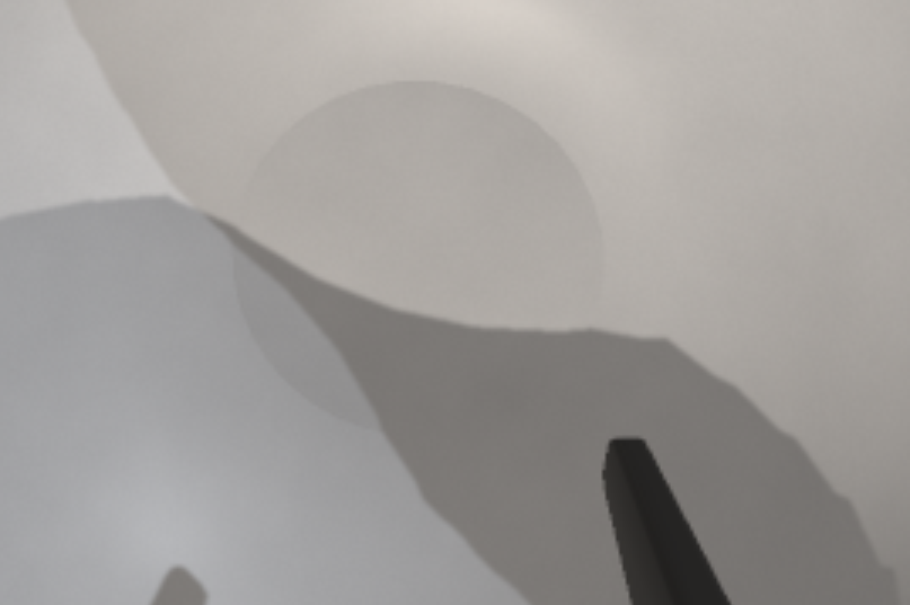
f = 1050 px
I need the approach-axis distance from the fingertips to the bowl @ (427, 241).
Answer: about 76 millimeters
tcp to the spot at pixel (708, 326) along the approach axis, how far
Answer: about 58 millimeters
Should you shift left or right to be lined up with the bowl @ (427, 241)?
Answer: right
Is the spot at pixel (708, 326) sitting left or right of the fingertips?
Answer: right
